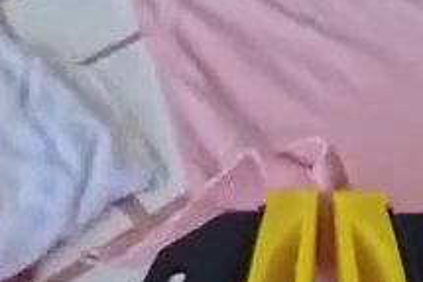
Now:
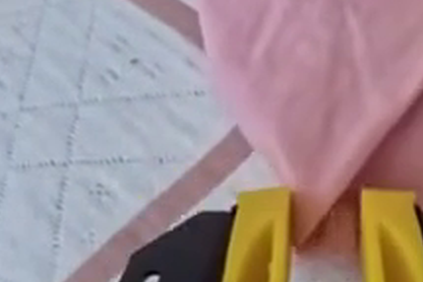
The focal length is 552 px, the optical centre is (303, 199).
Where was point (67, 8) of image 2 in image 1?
out of view
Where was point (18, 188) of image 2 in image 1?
out of view
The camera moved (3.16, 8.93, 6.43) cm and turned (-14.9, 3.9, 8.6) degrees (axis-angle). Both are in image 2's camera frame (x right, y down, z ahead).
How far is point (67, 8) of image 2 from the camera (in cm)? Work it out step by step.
Match in image 1: out of view, so can't triangulate
Depth: about 21.4 cm
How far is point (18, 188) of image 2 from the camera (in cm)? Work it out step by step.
Match in image 1: out of view, so can't triangulate
Depth: about 18.2 cm
